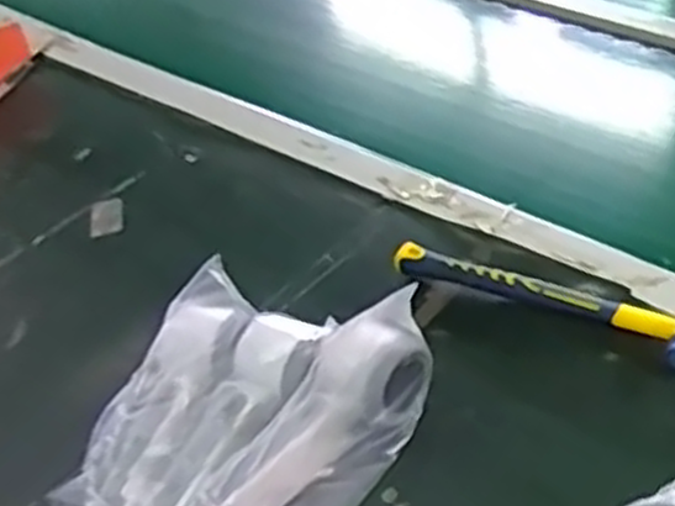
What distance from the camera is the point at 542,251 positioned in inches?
28.69

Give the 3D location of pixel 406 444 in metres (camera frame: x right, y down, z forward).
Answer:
(0.046, 0.125, 0.602)

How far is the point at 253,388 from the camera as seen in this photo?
0.608m

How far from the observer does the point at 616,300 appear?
2.093 ft

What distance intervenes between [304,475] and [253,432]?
0.042 meters

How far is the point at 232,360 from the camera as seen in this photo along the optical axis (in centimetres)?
62.7

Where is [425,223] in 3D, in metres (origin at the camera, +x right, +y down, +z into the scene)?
(0.074, -0.023, 0.765)

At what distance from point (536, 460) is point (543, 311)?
0.123 metres

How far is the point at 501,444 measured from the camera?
0.588 m

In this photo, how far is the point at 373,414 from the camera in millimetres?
588

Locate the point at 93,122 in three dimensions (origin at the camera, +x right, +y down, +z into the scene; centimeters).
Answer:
(-22.2, -12.2, 98.6)

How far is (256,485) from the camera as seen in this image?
1.832ft

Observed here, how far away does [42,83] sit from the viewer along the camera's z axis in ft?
3.484

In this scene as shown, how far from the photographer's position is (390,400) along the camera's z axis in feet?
1.957
